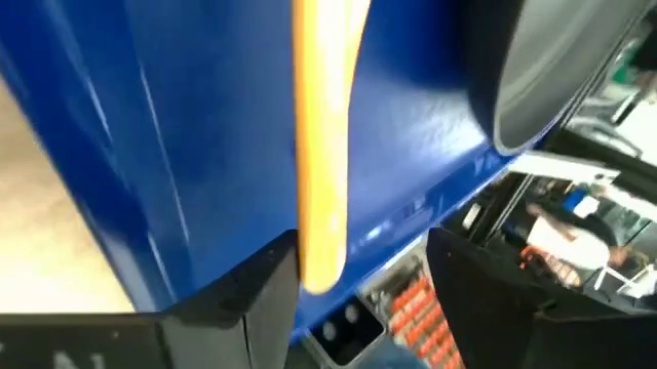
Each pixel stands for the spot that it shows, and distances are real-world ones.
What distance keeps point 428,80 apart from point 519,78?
0.302 ft

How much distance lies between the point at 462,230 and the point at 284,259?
56.6cm

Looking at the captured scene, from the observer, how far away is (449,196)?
249 mm

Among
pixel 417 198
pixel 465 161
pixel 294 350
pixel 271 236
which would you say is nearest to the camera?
pixel 271 236

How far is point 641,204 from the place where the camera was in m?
0.417

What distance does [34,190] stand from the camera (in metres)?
0.069

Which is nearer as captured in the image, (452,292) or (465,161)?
(452,292)

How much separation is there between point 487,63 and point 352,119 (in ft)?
0.176

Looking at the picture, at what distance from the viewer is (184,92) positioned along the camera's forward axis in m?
0.080

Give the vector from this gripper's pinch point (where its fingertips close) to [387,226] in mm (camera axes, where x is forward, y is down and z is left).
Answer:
(105, 6, -26)

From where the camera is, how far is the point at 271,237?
0.453 ft

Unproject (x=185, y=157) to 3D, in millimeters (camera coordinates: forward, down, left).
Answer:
(89, -8, 39)

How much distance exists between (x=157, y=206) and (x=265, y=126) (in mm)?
38

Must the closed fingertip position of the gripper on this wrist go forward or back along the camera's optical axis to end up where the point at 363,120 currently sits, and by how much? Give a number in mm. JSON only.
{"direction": "forward", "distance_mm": 29}

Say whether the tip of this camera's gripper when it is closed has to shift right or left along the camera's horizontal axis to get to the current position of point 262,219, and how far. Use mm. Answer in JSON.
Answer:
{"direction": "left", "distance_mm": 37}

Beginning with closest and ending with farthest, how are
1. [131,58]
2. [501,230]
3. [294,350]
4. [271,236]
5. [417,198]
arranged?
[131,58]
[271,236]
[294,350]
[417,198]
[501,230]

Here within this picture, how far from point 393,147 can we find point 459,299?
3.93 inches

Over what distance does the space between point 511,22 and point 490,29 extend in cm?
1.1

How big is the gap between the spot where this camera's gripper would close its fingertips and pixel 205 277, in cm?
6.0

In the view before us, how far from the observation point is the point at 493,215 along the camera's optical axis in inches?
21.40

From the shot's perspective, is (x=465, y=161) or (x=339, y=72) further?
(x=465, y=161)

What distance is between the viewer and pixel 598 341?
44 millimetres

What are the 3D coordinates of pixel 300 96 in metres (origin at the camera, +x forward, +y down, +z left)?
(0.075, -0.020, 0.007)

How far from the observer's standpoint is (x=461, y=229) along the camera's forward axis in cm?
59.2

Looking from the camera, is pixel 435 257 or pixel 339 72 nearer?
pixel 339 72

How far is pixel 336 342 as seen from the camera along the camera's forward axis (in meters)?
0.179

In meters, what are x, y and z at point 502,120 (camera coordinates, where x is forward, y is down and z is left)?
(0.191, -0.039, -0.099)
